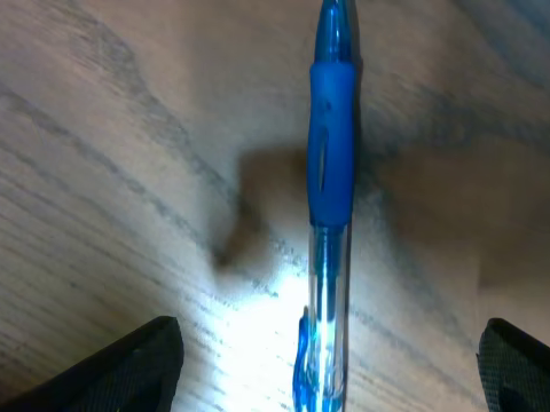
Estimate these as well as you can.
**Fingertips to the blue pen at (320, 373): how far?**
It measures 2.4 centimetres.

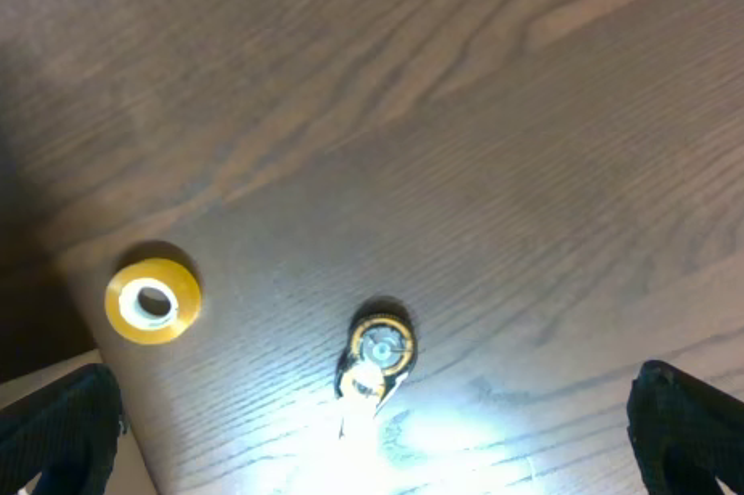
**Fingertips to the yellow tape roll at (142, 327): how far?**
It measures 28.5 centimetres.

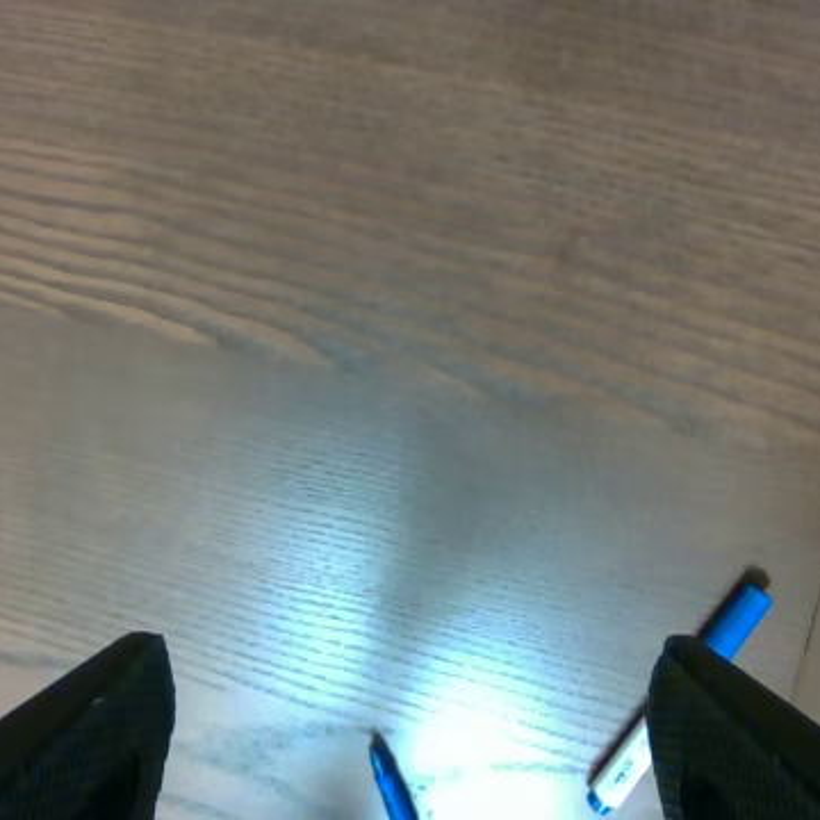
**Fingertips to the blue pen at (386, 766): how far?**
It measures 32.8 centimetres.

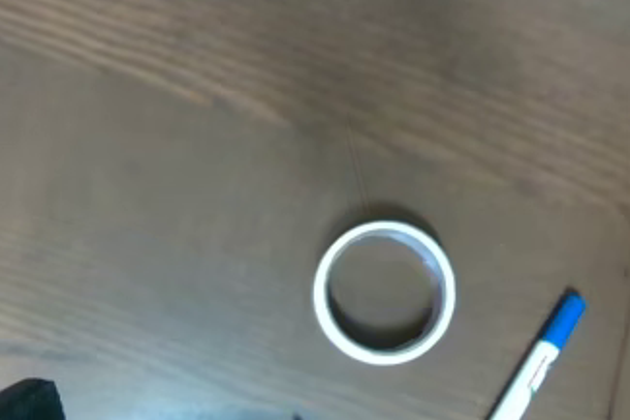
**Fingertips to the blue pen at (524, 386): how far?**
It measures 35.3 centimetres.

